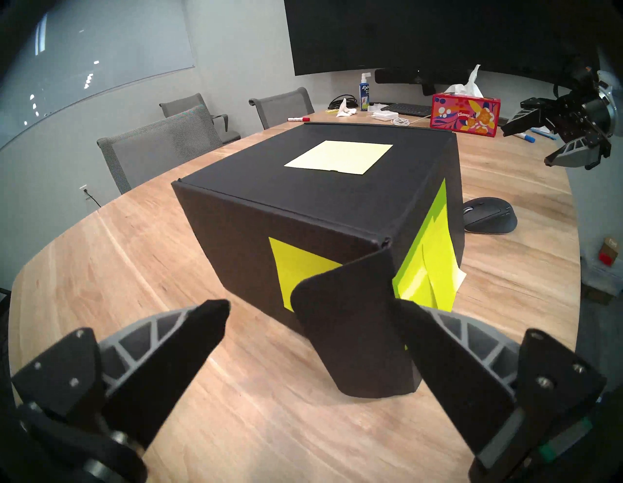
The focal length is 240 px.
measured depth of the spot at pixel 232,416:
0.187 meters
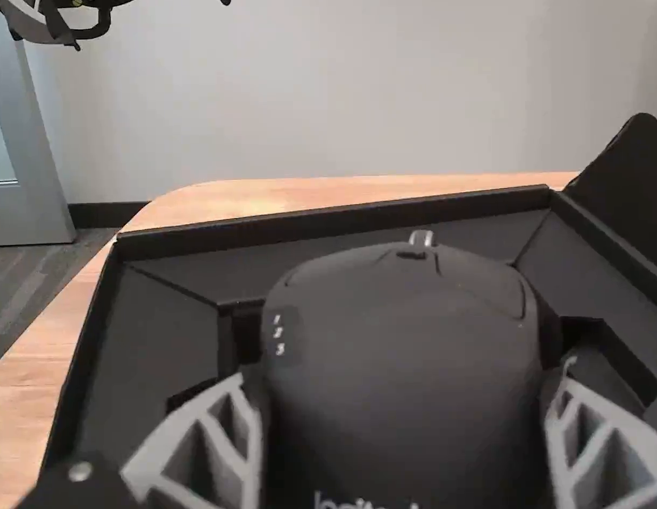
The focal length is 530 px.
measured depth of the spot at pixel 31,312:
1.691 meters
